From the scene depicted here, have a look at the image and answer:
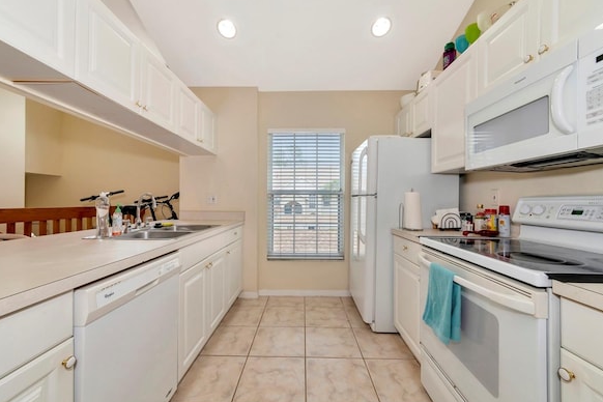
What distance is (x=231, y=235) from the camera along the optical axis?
2550mm

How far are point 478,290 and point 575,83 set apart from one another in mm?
868

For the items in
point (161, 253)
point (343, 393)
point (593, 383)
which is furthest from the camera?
point (343, 393)

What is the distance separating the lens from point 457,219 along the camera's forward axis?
2048 millimetres

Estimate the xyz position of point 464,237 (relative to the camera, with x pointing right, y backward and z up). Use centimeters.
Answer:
(101, -160, -23)

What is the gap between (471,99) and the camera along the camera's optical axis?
1.70 m

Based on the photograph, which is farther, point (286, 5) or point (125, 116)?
point (286, 5)

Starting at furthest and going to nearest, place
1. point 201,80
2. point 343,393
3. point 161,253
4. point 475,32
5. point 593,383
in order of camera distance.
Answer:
point 201,80, point 475,32, point 343,393, point 161,253, point 593,383

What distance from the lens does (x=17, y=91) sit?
47.2 inches

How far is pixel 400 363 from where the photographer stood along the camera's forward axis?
6.00ft

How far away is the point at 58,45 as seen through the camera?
1.05 meters

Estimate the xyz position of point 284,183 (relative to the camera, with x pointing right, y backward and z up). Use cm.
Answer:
(-22, -311, 21)

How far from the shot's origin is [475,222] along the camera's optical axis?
1866mm

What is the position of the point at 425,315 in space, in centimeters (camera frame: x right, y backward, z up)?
(67, -140, -63)

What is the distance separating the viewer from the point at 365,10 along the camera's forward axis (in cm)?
229

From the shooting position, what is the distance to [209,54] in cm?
259

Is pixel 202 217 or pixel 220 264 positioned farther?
pixel 202 217

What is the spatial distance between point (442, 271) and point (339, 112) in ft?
7.64

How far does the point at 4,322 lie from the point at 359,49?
3.01m

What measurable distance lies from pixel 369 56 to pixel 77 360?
3094mm

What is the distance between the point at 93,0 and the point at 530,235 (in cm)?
267

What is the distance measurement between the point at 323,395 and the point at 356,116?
2.74 m

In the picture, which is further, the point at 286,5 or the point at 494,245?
the point at 286,5
